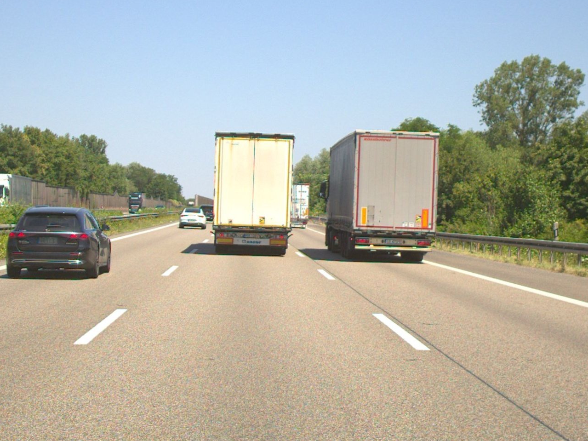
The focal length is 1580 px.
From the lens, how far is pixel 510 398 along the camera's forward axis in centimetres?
1305

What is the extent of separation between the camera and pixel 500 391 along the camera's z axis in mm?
13483

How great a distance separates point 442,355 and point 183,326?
4395 millimetres

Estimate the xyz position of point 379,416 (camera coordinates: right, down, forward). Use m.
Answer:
(0.63, 1.45, 11.69)

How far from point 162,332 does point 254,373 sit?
464 centimetres

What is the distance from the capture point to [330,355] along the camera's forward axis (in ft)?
54.5

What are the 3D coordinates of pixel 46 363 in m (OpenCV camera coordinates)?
(-2.40, 1.38, 15.21)

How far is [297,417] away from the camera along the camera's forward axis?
1153 centimetres

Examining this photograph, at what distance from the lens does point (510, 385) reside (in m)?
14.0

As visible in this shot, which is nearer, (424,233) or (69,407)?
(69,407)

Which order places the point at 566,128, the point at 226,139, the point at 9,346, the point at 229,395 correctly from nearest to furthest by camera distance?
the point at 229,395
the point at 9,346
the point at 226,139
the point at 566,128

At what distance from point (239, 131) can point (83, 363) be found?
116 ft

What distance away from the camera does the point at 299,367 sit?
50.1 ft

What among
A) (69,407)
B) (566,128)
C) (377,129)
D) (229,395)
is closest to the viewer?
(69,407)

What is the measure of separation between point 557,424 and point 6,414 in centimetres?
401

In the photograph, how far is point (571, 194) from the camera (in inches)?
2907

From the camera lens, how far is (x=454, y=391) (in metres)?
13.4

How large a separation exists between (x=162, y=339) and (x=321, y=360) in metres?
2.90

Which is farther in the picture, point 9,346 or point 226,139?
point 226,139

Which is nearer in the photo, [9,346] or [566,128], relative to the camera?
[9,346]

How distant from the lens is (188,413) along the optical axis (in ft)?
38.5

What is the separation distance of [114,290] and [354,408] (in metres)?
16.3

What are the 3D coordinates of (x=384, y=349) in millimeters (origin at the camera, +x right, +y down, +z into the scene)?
(1002, 1415, 17440)
